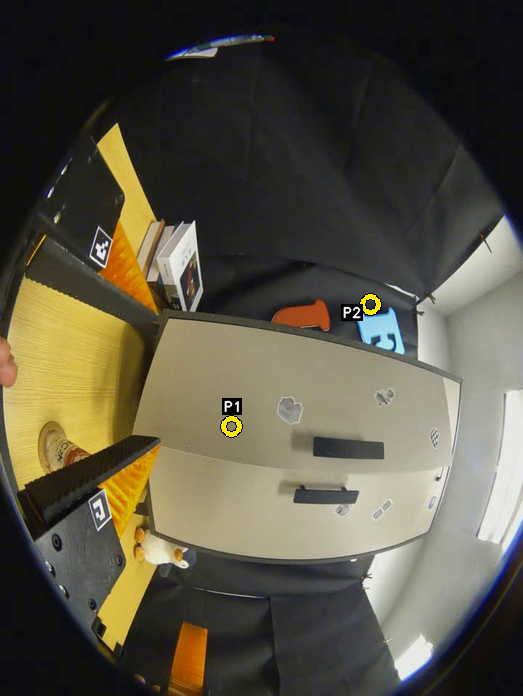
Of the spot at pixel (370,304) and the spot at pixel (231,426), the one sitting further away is the spot at pixel (370,304).
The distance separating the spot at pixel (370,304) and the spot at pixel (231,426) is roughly 37.9 in.
